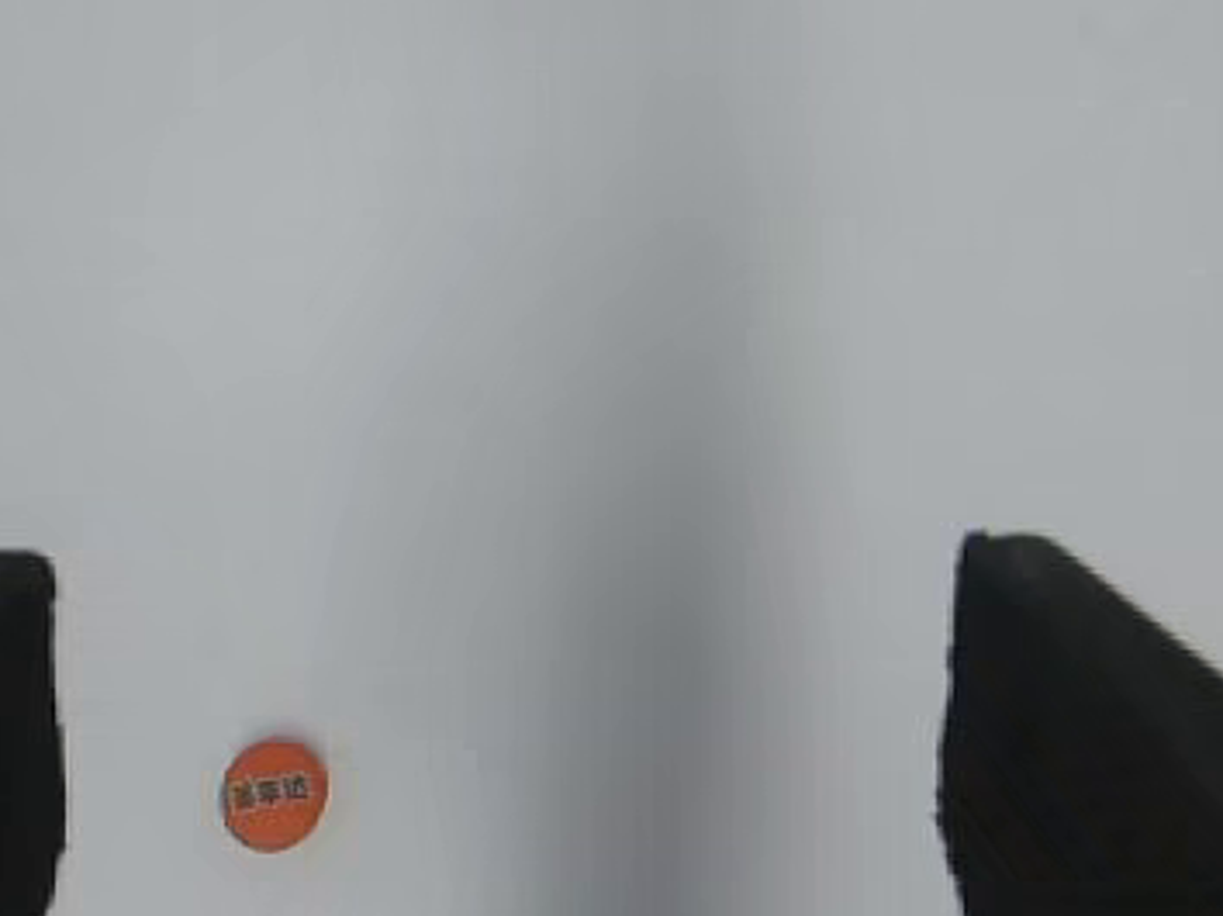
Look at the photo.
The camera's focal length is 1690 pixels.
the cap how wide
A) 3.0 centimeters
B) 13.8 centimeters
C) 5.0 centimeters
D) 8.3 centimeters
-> A
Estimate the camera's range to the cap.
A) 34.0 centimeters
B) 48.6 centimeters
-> B
